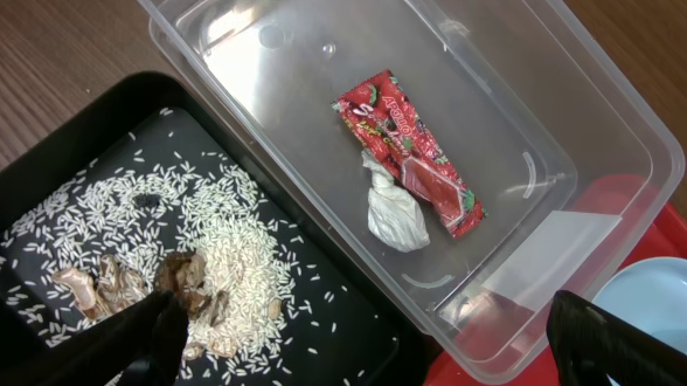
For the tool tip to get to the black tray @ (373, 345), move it 0.4 cm to the right, 16.0 cm down and 12.3 cm forward.
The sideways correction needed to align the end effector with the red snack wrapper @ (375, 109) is 0.6 cm to the right.
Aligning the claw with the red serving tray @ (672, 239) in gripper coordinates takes 26.6 cm to the right and 12.1 cm down.
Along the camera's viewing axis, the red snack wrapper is 28.0 cm out.
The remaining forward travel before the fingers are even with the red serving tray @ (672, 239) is 20.0 cm.
